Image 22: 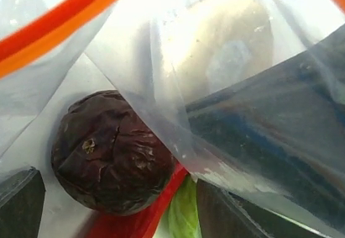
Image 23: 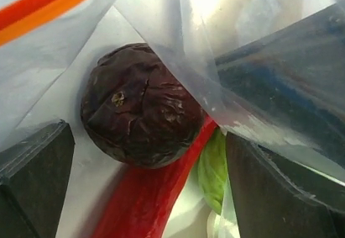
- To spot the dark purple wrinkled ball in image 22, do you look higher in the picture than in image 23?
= no
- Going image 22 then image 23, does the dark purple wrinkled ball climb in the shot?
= yes
